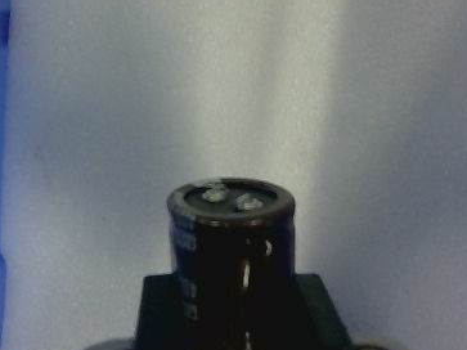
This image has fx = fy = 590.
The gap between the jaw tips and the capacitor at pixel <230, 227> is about 1.6 in.
